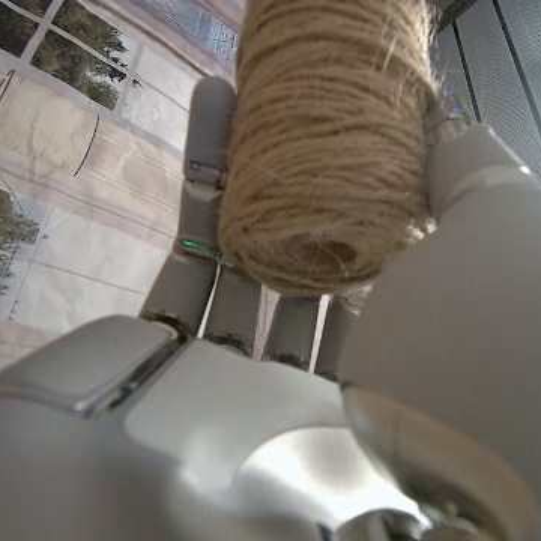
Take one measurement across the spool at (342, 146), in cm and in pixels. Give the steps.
Real span: about 5.8 cm
Edge pixels: (229, 141), (428, 151)
Span in the image = sqrt((428 - 229)^2 + (151 - 141)^2) = 199 px
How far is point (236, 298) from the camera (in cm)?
11.5
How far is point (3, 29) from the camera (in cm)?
47.7
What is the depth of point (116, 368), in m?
0.065
